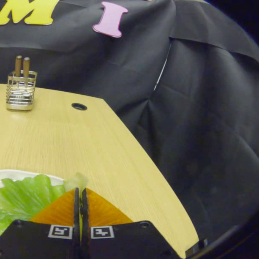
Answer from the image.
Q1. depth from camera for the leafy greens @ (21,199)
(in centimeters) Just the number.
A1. 10.0

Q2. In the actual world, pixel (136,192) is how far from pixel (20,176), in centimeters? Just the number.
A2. 18.9

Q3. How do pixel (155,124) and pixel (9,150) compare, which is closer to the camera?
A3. pixel (9,150)

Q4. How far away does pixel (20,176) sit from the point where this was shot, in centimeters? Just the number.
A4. 12.6

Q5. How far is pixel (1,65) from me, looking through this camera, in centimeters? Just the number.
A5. 35.1

